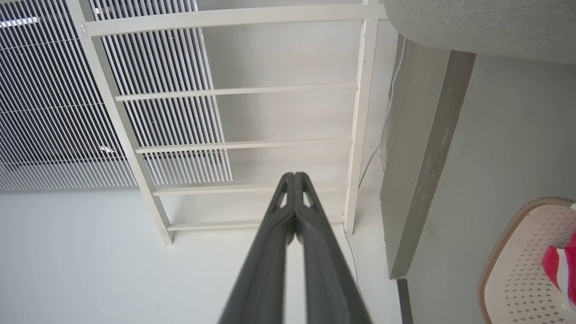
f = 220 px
Let me know the depth of the basket near (526,266).
(a) 166 mm
(b) 355 mm
(c) 757 mm
Answer: b
distance camera the surface at (146,208)
(a) 320 mm
(b) 725 mm
(c) 1092 mm
(d) 482 mm
Answer: c
The surface at (208,20) vs the surface at (123,256): is the first one nearer the camera?
(a) No
(b) Yes
Answer: b
depth of the surface at (297,41) relative to the surface at (101,12), how much more
(a) 230 mm
(b) 360 mm
(c) 564 mm
(d) 147 mm
Answer: a
Is the surface at (366,199) in excess of 2000 mm from the lens?
(a) No
(b) Yes
Answer: a
Could you estimate how far the surface at (137,218) is from the camera?
(a) 497 mm
(b) 1075 mm
Answer: b
Estimate how far the basket near (526,266) lies from the surface at (123,256) in the physical scene.
(a) 1392 mm
(b) 522 mm
(c) 852 mm
Answer: a
